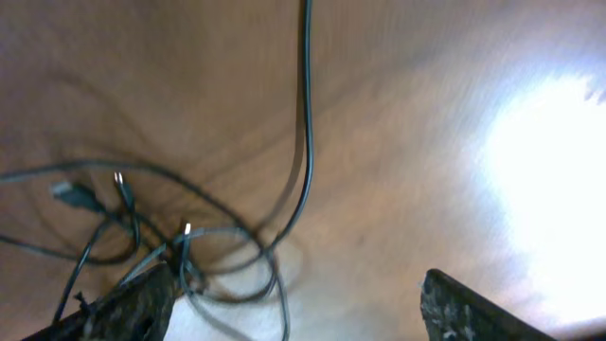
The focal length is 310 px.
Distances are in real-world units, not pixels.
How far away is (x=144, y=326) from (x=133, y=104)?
0.233 meters

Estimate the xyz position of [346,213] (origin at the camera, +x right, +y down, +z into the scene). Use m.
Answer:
(0.041, 0.040, 0.276)

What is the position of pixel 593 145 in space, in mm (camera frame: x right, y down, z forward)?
(217, -18, 226)

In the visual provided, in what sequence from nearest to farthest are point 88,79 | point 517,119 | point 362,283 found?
1. point 517,119
2. point 88,79
3. point 362,283

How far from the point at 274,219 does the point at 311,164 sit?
67 millimetres

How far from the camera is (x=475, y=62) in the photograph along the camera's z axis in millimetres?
216

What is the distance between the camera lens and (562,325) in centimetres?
29.1

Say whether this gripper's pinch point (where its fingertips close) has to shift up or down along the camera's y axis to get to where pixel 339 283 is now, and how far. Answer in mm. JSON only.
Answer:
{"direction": "down", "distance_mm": 80}

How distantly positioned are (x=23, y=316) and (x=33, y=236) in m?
0.145

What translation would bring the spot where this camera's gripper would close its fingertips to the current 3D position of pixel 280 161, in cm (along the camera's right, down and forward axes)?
(-1.7, -4.2, 17.0)

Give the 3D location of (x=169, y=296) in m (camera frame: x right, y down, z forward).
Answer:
(-0.040, 0.039, 0.094)

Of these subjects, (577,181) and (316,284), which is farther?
(316,284)

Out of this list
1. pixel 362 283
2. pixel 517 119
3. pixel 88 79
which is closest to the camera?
pixel 517 119

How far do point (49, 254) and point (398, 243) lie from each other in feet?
1.260

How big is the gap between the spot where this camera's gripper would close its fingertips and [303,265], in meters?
0.219

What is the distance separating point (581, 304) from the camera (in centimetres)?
27.9

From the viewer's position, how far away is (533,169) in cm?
23.8

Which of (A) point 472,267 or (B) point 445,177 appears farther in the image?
(A) point 472,267

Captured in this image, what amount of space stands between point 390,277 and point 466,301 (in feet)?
0.793

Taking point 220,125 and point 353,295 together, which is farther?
point 353,295

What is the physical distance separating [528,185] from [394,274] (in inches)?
5.41

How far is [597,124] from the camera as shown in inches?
8.66

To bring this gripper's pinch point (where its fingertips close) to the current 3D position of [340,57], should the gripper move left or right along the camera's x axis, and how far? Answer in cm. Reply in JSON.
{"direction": "right", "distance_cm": 3.0}

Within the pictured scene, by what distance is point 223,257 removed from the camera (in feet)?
1.032

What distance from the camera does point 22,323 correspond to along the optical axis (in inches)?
15.92

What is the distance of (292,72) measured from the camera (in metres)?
0.236

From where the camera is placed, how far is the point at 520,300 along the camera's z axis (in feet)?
0.940
